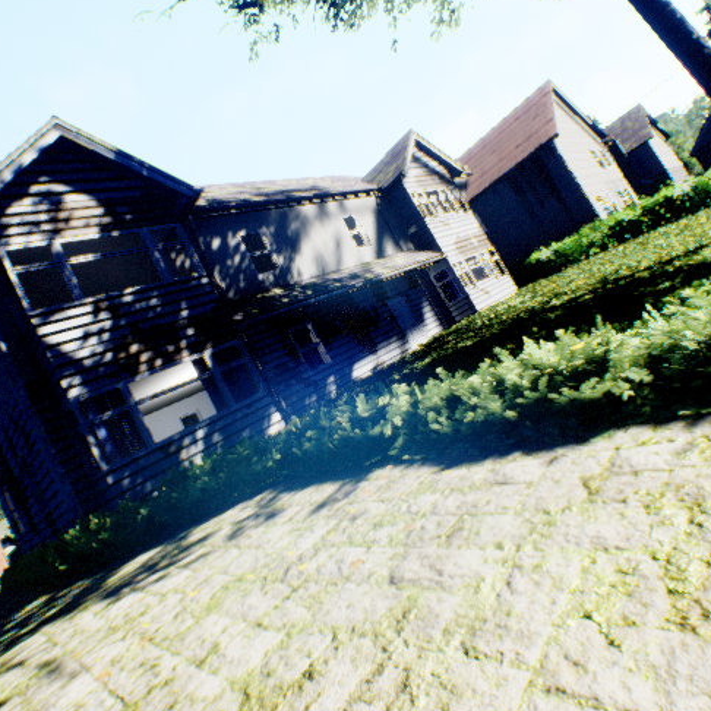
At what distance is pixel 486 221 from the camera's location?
103 ft

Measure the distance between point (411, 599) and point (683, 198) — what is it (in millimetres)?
25238

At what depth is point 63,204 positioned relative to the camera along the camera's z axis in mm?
10359

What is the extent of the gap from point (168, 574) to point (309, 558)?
2.10m

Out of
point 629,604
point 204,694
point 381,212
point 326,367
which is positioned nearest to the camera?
point 629,604

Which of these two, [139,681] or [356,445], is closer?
[139,681]

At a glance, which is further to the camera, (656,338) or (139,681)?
(656,338)

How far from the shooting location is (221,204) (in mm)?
14807

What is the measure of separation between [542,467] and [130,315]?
9.63 meters

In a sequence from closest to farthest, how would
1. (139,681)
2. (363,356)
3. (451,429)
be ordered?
(139,681)
(451,429)
(363,356)

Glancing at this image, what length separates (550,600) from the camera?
215cm

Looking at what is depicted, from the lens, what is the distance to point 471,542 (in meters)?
2.91

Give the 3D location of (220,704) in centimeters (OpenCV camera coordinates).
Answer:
(-70, 177, 248)

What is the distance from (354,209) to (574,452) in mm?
16926

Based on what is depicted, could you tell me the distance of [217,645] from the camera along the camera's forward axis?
3065 mm

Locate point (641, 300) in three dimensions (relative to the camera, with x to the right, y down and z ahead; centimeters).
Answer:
(388, -76, 647)

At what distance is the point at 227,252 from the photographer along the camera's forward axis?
46.5ft

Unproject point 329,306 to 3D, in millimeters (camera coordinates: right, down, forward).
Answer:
(-903, -1714, 16016)

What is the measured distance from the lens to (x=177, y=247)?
43.1 feet

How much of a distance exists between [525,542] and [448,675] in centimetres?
91

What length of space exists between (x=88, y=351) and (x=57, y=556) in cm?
393

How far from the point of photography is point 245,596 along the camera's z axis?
3.60m
